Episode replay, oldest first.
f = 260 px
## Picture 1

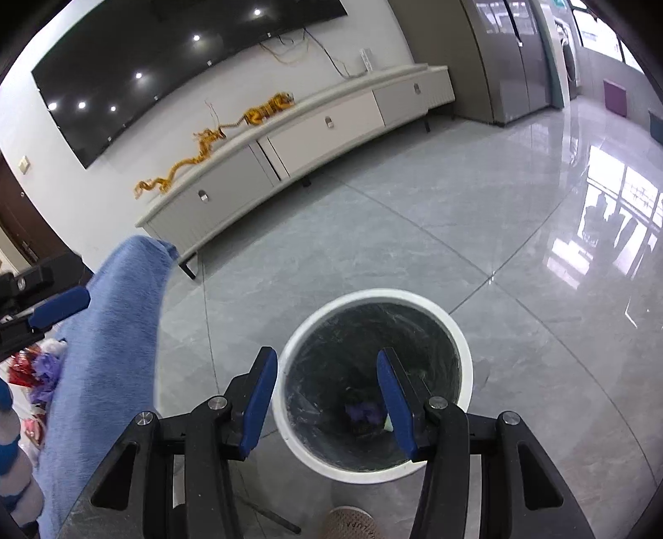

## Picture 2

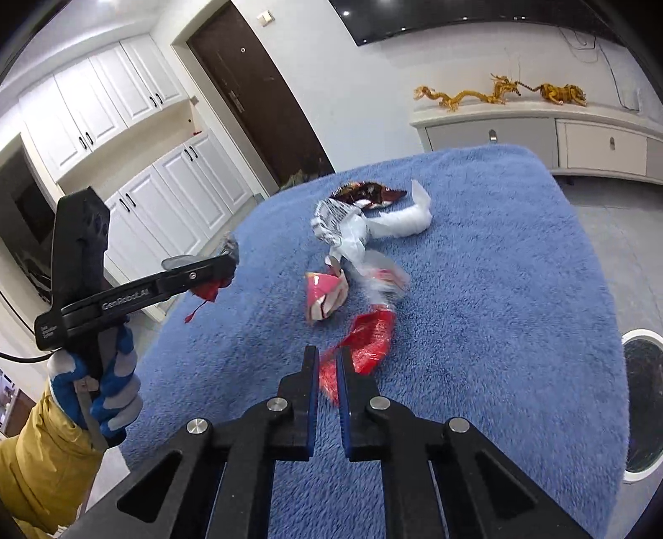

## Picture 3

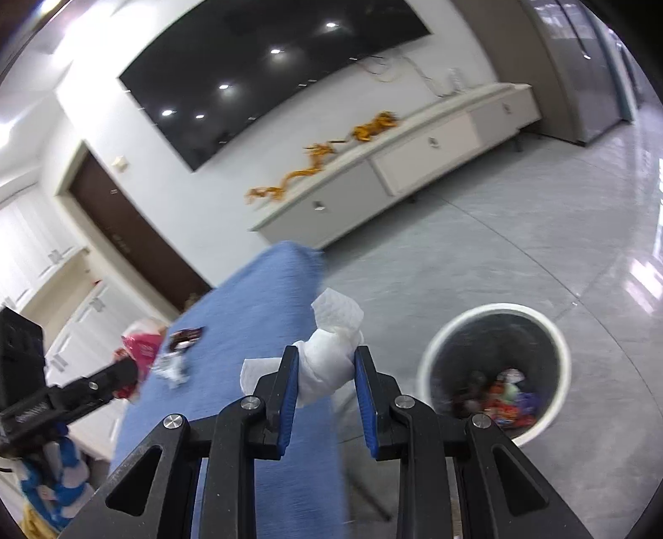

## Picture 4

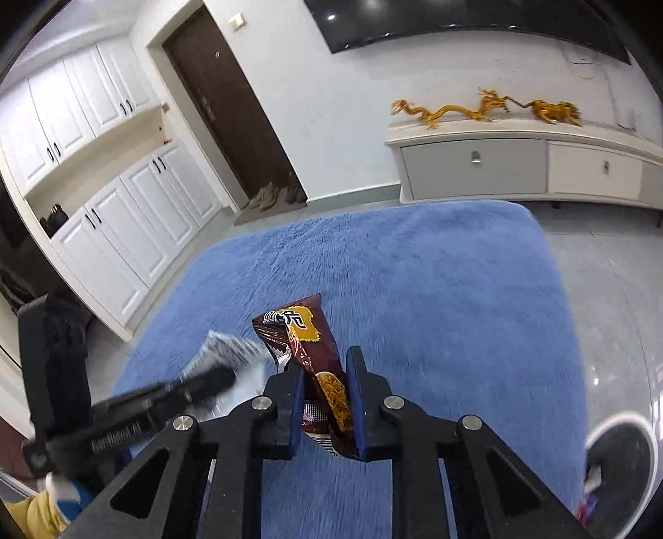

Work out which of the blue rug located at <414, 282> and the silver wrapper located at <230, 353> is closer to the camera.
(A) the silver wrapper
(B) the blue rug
(A) the silver wrapper
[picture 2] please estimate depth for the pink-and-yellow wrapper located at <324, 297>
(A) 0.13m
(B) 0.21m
(B) 0.21m
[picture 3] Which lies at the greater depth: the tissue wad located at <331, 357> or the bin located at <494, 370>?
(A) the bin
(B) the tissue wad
(A) the bin
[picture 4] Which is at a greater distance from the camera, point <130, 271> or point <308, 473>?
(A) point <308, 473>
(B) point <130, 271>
(B) point <130, 271>
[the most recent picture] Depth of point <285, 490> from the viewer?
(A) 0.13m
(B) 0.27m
(A) 0.13m
